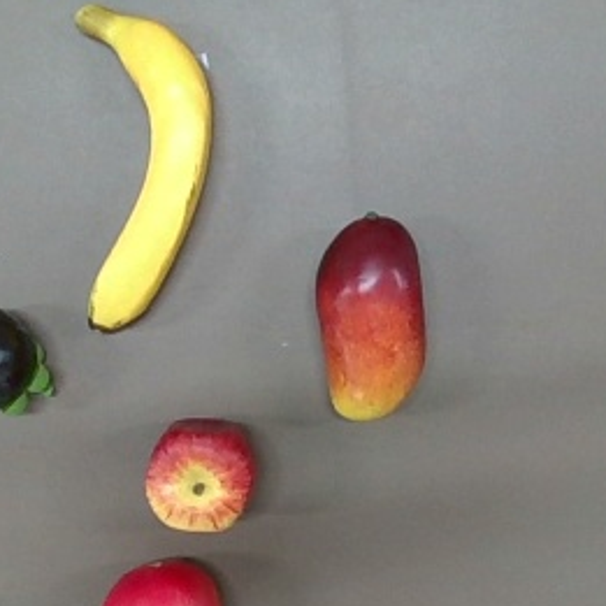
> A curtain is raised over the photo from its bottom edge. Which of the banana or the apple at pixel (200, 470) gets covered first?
the apple
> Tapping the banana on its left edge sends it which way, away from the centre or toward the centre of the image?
toward the centre
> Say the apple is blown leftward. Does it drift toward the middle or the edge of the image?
the edge
